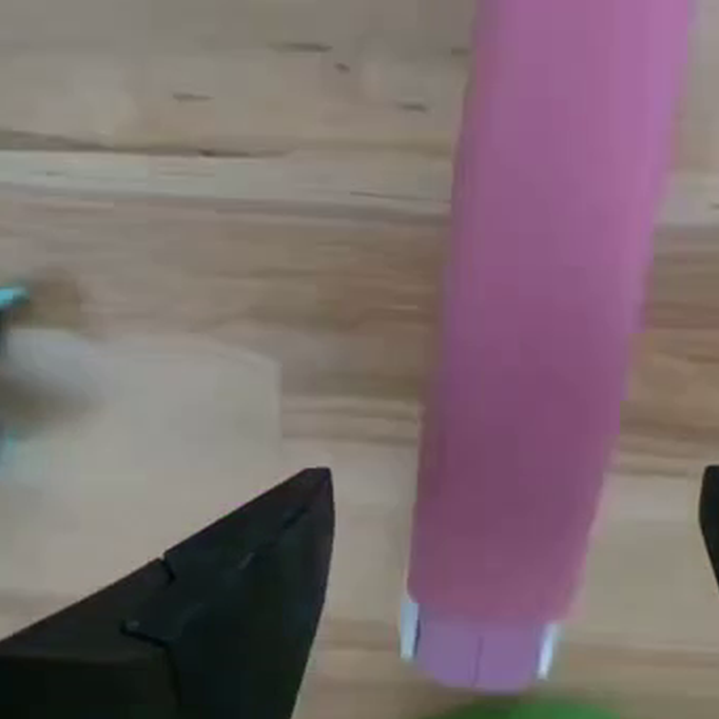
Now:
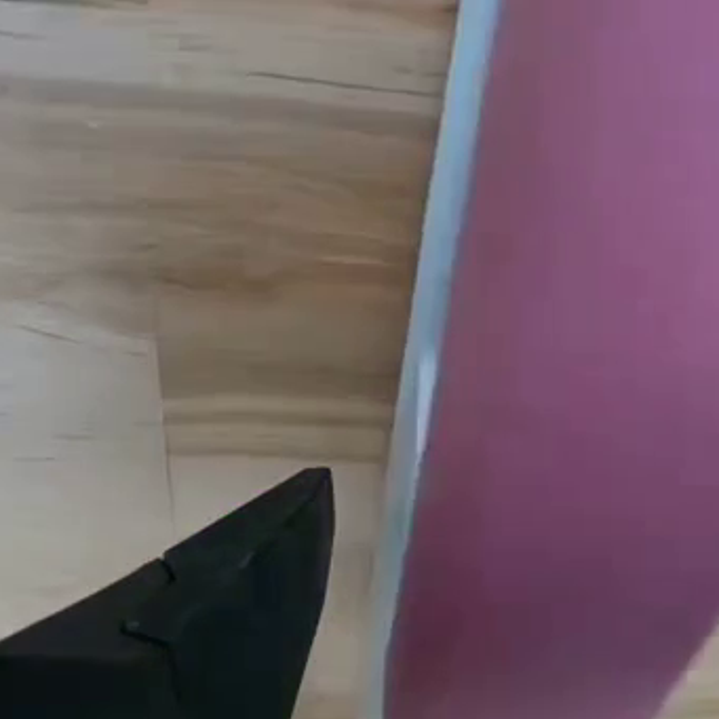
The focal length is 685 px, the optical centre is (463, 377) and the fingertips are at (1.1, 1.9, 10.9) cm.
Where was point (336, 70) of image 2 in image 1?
[396, 189]
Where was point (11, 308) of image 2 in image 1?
[192, 338]
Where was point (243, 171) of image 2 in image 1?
[345, 252]
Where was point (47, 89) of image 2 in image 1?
[223, 205]
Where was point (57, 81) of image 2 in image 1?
[231, 200]
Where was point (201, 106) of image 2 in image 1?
[317, 213]
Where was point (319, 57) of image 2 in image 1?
[385, 181]
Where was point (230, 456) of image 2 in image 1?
[324, 439]
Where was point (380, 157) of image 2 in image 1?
[426, 242]
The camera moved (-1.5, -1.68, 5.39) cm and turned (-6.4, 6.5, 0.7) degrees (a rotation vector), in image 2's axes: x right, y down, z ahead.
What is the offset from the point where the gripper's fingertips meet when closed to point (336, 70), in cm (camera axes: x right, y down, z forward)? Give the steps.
Same point in image 1: (396, 189)
Lens distortion: small
Corrected for the turn = (396, 189) rotated by (6.4, -6.5, -0.7) degrees = (309, 101)
Shift in y = 101 − 70 = 31 px
Pixels from centre = 101 − 377 = -276 px
Depth = (focal length × move down − pixels from centre × move ahead) ÷ shift = (685 × (-1.68) − (-276) × 5.39) ÷ 31 = (-1150.8 − (-1487.64)) ÷ 31 = 336.84 ÷ 31 = 10.9 cm
Right of the camera = (x − centre x) × depth ÷ focal length = (336 − 463) × 10.9 ÷ 685 = -2.0 cm
Down from the camera = (y − centre y) × depth ÷ focal length = (70 − 377) × 10.9 ÷ 685 = -4.9 cm
From the fingertips = (right, down, depth) − fingertips = (-2.0, -4.9, 10.9) − (1.1, 1.9, 10.9) = (-3.1, -6.8, 0.0) cm
Between the fingers? no
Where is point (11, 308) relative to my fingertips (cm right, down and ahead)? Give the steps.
Same point in image 1: (192, 338)
Lens distortion: small
Corrected for the turn = (192, 338) rotated by (6.4, -6.5, -0.7) degrees = (92, 260)
Shift in x = 92 − 11 = 81 px
Pixels from centre = 92 − 463 = -371 px
Depth = (focal length × move right − pixels from centre × move ahead) ÷ shift = (685 × (-1.5) − (-371) × 5.39) ÷ 81 = (-1027.5 − (-1999.69)) ÷ 81 = 972.19 ÷ 81 = 12.0 cm
Right of the camera = (x − centre x) × depth ÷ focal length = (11 − 463) × 12.0 ÷ 685 = -7.9 cm
Down from the camera = (y − centre y) × depth ÷ focal length = (308 − 377) × 12.0 ÷ 685 = -1.2 cm
From the fingertips = (right, down, depth) − fingertips = (-7.9, -1.2, 12.0) − (1.1, 1.9, 10.9) = (-9.0, -3.1, 1.1) cm
Between the fingers? no
